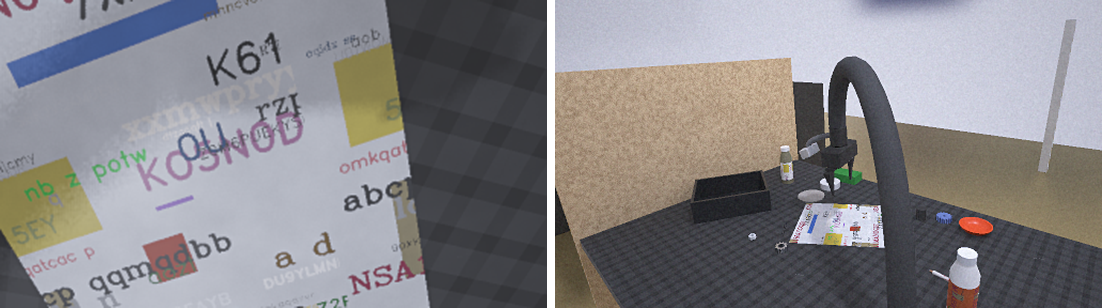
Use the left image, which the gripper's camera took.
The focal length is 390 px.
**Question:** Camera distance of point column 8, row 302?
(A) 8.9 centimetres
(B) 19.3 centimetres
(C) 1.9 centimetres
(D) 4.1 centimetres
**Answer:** B

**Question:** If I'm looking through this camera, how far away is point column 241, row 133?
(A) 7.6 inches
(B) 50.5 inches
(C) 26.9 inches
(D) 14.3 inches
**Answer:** A

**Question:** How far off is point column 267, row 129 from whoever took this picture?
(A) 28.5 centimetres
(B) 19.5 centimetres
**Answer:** B

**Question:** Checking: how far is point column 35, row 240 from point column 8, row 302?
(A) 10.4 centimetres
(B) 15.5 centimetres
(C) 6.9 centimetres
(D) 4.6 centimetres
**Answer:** D

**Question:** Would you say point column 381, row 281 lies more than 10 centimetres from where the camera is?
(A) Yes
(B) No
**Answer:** A

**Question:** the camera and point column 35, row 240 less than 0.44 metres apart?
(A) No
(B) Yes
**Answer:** B

